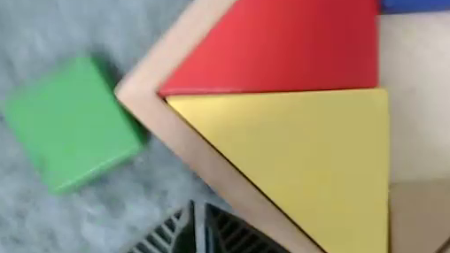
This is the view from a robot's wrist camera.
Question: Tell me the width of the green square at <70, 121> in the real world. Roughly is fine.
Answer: ~3 cm

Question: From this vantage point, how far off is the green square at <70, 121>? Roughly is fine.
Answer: ~13 cm

